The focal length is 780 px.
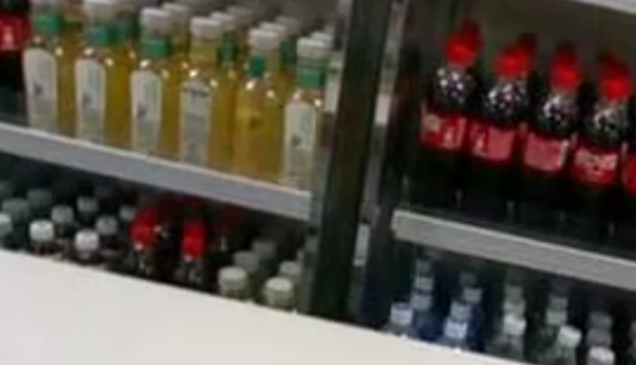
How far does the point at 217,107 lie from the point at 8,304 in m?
0.600

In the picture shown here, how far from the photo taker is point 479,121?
1032 mm

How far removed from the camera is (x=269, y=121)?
1114 mm

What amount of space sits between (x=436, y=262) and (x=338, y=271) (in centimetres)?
32.1

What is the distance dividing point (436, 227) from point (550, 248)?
0.505 ft

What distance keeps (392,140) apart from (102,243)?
49.2 centimetres

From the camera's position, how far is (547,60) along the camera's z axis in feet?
4.075

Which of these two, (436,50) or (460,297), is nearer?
(436,50)

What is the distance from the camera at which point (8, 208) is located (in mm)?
1309

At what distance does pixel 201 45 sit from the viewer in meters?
1.117

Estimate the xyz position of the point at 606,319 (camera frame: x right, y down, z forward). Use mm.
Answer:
(452, 211, 1161)

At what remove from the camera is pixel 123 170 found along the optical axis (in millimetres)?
1147

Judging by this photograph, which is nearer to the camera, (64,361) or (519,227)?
(64,361)

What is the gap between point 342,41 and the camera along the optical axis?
0.940 metres

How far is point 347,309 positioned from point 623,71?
0.502 m

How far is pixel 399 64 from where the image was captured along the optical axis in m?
0.951

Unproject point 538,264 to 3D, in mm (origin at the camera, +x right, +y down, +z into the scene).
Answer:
(294, 108, 1016)

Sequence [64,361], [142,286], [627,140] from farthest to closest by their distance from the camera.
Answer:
[627,140] > [142,286] > [64,361]

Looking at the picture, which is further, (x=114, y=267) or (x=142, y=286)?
(x=114, y=267)

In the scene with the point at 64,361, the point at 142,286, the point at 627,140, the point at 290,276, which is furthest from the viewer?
the point at 290,276

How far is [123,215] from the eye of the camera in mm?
1331

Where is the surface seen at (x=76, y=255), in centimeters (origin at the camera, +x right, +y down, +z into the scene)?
(-33.7, 11.0, 122.0)

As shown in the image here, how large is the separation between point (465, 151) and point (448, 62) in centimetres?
12.0
